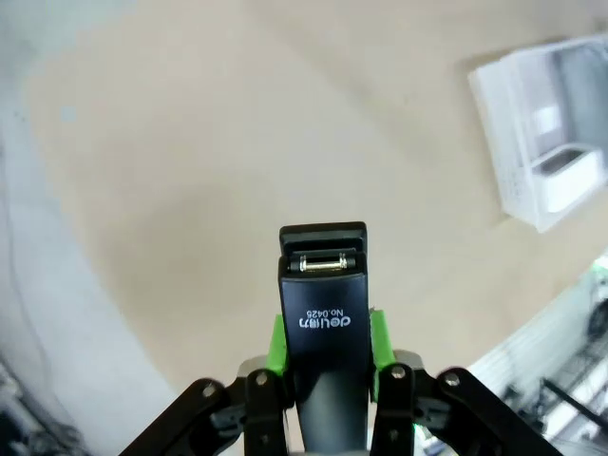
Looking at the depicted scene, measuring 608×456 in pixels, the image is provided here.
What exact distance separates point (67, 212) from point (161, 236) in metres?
0.11

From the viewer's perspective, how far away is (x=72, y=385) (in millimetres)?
1095

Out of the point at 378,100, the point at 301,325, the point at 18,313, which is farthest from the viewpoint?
the point at 18,313

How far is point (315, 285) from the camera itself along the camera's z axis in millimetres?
109

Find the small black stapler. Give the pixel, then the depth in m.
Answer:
(323, 286), 0.108 m

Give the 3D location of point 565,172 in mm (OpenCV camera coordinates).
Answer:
(331, -96, 353)

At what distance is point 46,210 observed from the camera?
915mm

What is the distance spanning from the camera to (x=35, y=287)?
3.181 ft

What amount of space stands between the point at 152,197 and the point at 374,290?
0.881 ft

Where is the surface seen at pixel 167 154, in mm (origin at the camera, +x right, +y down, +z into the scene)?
(-138, -88, 303)

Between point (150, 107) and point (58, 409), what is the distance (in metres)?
1.52

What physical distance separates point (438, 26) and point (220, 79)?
26.4cm

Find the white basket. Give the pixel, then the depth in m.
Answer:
(513,133), 0.342 m

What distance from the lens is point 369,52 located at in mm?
325

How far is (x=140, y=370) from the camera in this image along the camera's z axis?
3.804 ft

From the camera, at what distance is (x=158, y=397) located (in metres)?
1.21

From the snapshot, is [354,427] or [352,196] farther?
[352,196]

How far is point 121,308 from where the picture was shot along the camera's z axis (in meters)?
0.33
